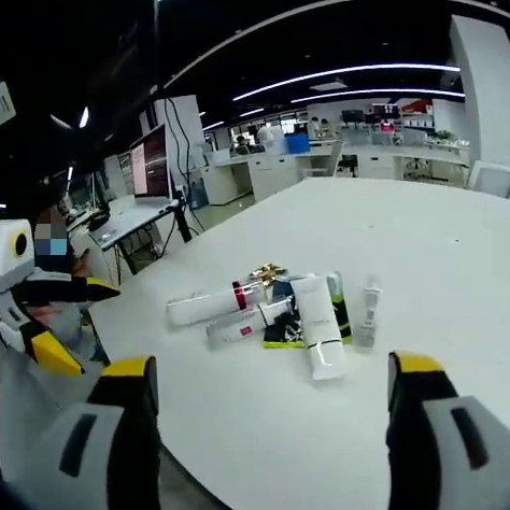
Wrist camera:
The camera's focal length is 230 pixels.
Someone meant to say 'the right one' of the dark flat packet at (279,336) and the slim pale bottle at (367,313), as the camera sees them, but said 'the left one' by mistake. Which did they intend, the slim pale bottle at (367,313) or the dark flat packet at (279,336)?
The slim pale bottle

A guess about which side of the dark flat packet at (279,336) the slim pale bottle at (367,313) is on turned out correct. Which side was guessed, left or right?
Right

